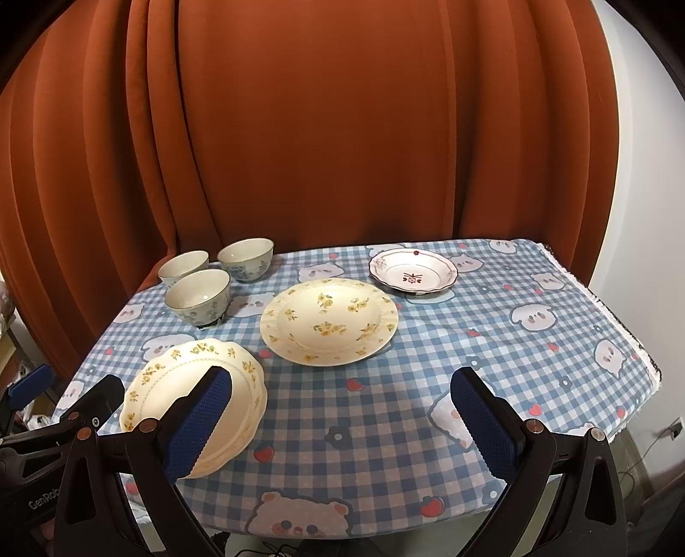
the small red-patterned dish at [413, 271]/the round floral plate at [329, 320] farther from lens: the small red-patterned dish
the spot at pixel [142, 206]/the spot at pixel [367, 75] farther from lens: the spot at pixel [142, 206]
the spot at pixel [541, 371]/the spot at pixel [221, 504] farther from lens: the spot at pixel [541, 371]
